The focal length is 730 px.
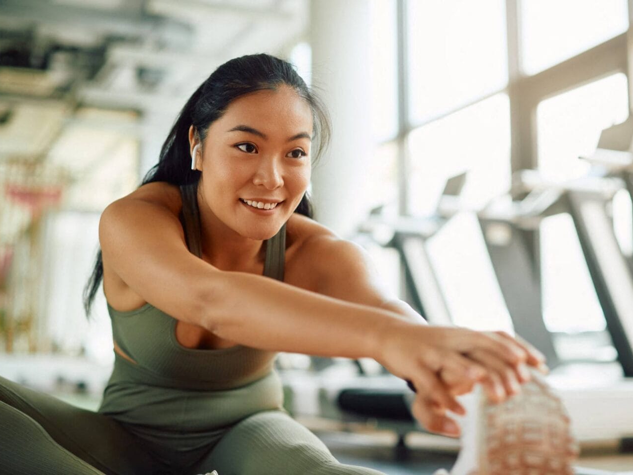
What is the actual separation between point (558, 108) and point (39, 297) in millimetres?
5632

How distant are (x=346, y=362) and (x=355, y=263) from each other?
5291 millimetres

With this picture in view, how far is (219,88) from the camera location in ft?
4.10

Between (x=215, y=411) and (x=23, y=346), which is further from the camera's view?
(x=23, y=346)

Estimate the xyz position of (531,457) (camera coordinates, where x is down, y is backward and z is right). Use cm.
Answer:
(22, -73, 22)

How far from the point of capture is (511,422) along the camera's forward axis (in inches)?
28.7

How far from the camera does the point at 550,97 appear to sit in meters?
4.80

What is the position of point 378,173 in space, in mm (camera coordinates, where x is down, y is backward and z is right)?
(-622, -7050, 603)

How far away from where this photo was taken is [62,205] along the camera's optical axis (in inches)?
314

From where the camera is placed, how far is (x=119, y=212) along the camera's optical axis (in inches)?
45.4

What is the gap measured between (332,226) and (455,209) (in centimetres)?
120

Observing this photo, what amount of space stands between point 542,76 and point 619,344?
206 centimetres

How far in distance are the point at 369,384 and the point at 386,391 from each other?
26.0 inches

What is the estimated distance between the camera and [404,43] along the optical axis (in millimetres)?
6940

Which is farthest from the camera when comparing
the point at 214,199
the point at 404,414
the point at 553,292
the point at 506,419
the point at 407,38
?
the point at 407,38

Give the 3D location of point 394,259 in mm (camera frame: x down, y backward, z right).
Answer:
(207, -6842, 734)

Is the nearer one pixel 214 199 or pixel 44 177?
pixel 214 199

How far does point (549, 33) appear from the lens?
192 inches

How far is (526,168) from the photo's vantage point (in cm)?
499

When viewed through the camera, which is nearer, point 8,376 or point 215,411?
point 215,411

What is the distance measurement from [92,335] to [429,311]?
15.4 ft

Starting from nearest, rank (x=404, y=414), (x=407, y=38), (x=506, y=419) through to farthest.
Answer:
(x=506, y=419)
(x=404, y=414)
(x=407, y=38)

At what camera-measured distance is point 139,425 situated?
1418mm
